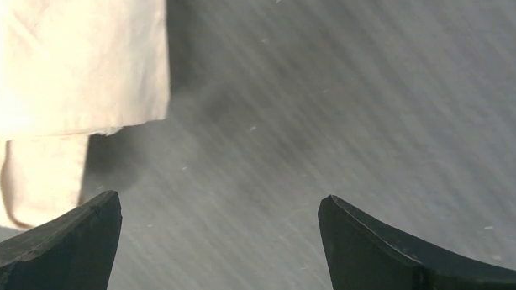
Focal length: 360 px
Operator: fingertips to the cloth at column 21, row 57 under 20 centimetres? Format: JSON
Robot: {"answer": true}
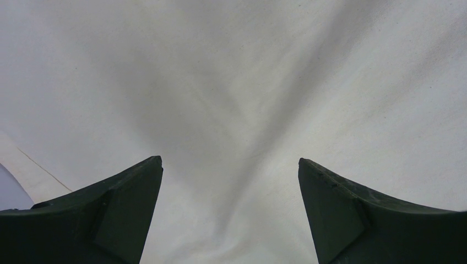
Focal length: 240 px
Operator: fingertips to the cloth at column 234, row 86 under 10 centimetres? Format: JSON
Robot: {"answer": true}
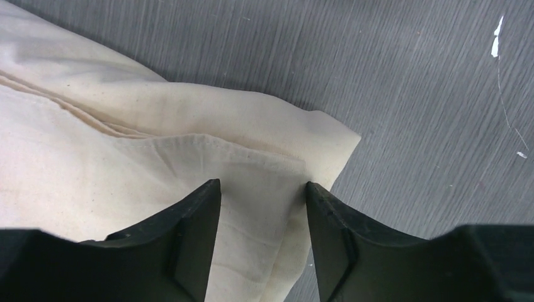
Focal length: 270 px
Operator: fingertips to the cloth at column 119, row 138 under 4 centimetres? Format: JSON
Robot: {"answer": false}
